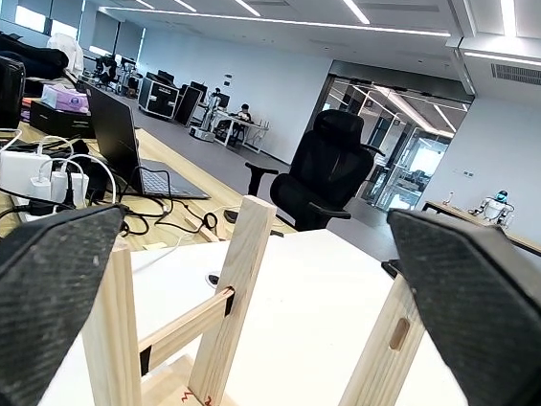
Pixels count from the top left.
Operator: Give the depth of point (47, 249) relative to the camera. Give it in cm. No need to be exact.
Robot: Depth: 6 cm.
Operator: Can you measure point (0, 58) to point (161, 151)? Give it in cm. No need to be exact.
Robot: It comes to 63 cm.
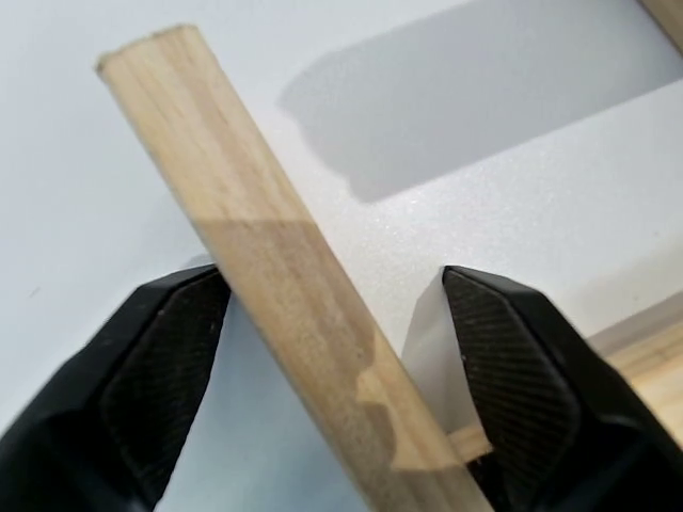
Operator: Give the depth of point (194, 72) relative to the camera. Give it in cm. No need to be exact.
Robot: Depth: 7 cm.
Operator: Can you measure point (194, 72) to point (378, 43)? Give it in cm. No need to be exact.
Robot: It comes to 7 cm.
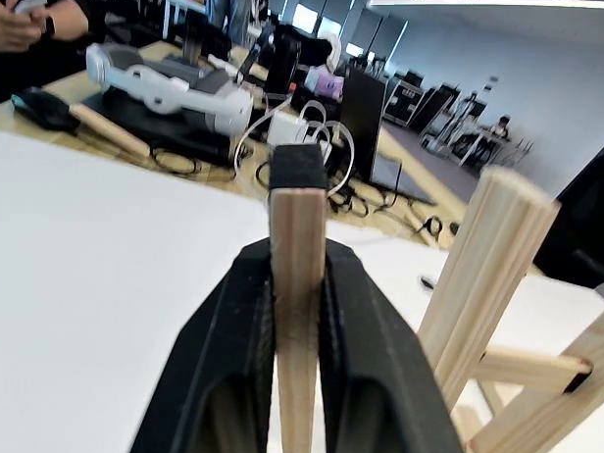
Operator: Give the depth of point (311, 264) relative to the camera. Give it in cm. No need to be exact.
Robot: Depth: 7 cm.
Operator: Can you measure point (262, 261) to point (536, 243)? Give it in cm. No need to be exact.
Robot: It comes to 14 cm.
